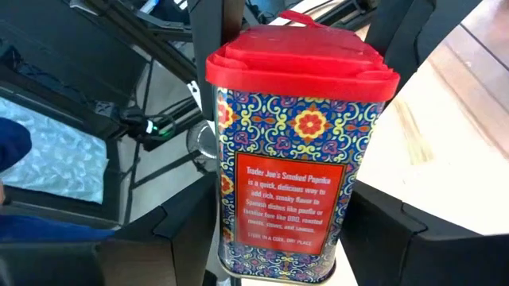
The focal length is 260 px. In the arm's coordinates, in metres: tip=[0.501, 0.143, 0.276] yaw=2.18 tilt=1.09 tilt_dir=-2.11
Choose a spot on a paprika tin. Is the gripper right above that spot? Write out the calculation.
Paprika tin: at (286, 183)
Spot straight below the gripper: (413, 263)
Error right in the picture ≈ 0.020 m (as if seen from straight overhead; perspective puts the point's pixel left of the landing spot)
Error up in the picture ≈ -0.014 m (as if seen from straight overhead; perspective puts the point's pixel above the landing spot)
Picture right, in the arm's axes = (cos(yaw), sin(yaw)) = (cos(2.18), sin(2.18)) = (-0.572, 0.820)
Picture up, in the arm's axes = (-sin(yaw), cos(yaw)) = (-0.820, -0.572)
Move = error right × picture right + error up × picture up = 0.020 × (-0.572, 0.820) + (-0.014) × (-0.820, -0.572) = (0.000, 0.024) m
Goal = tip + move = (0.501, 0.143) + (0.000, 0.024) = (0.501, 0.167) m
Distance to move = √(0.000² + 0.024²) = 0.024 m
Lined up (within 0.02 m)? 0.024 ≥ 0.02, so no
